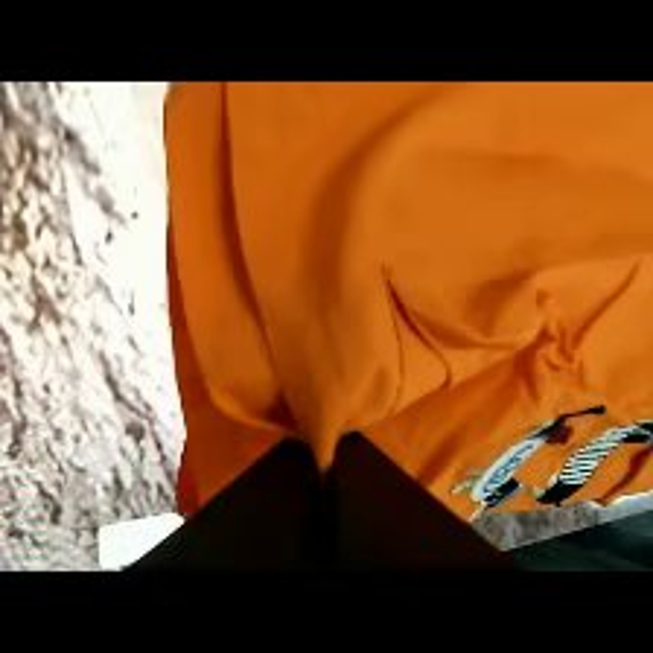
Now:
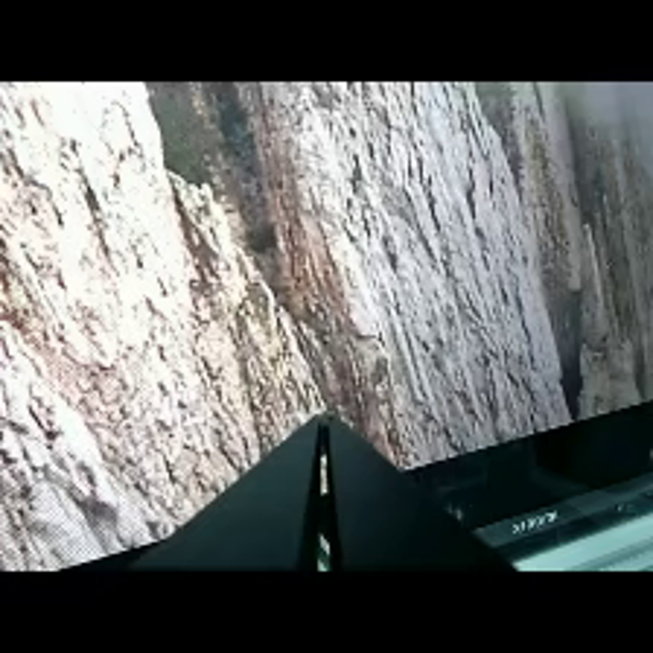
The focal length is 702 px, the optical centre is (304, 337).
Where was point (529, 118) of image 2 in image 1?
out of view
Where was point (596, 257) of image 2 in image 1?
out of view
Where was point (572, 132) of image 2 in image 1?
out of view
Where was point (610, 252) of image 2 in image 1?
out of view
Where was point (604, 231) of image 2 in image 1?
out of view
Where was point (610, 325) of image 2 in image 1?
out of view
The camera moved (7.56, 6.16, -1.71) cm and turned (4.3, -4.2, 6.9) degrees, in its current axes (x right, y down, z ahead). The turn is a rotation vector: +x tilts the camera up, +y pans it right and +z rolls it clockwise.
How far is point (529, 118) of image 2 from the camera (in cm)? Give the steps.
Same point in image 1: out of view, so can't triangulate
Depth by eye ≈ 31.9 cm
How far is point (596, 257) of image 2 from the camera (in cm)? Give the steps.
Same point in image 1: out of view, so can't triangulate
Depth by eye ≈ 34.5 cm
